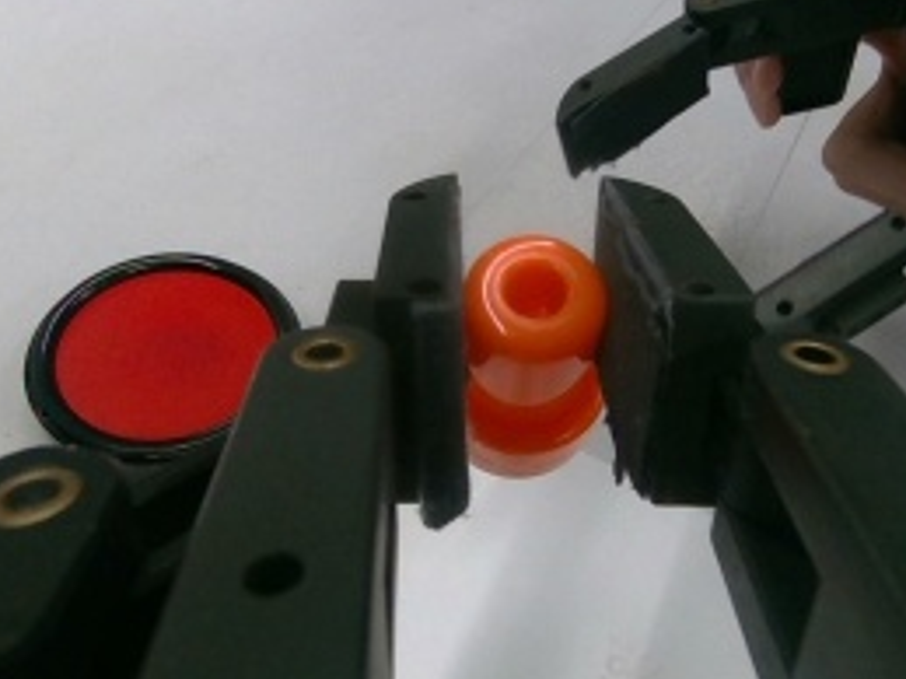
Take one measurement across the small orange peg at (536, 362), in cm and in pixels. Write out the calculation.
Real size ≈ 3.5 cm
Endpoints: (536, 236), (536, 474)
Apparent size = 474 − 236 = 238 px
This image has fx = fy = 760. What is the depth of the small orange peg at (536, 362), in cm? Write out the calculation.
Distance from the camera = focal length × real size / apparent size = 760 × 3.5 / 238 = 11.2 cm
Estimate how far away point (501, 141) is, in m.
0.300
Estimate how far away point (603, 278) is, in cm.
10.6
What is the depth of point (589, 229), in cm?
27.7
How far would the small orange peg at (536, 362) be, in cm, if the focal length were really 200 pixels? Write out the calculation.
Distance from the camera = focal length × real size / apparent size = 200 × 3.5 / 238 = 2.9 cm
